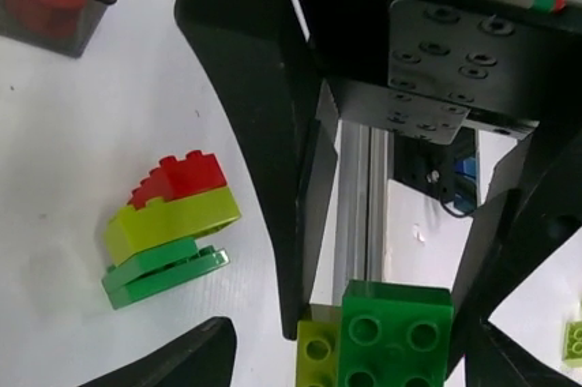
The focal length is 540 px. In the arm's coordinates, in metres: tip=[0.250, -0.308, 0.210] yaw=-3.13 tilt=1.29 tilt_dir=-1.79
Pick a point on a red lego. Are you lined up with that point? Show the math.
Red lego: pixel (179, 180)
Where the gripper would land if it went straight down: (334, 335)
Gap right in the picture: about -0.010 m
Gap up in the picture: about 0.102 m
Picture right, in the arm's axes = (cos(yaw), sin(yaw)) = (cos(-3.13), sin(-3.13)) = (-1.000, -0.012)
Picture up, in the arm's axes = (-sin(yaw), cos(yaw)) = (0.012, -1.000)
Move = gap right * picture right + gap up * picture up = -0.010 * (-1.000, -0.012) + 0.102 * (0.012, -1.000) = (0.011, -0.102) m
Target = tip + move = (0.250, -0.308) + (0.011, -0.102) = (0.261, -0.410) m
Length of the move = sqrt(0.011^2 + (-0.102)^2) = 0.103 m
Lined up (within 0.02 m)? 0.103 >= 0.02, so no
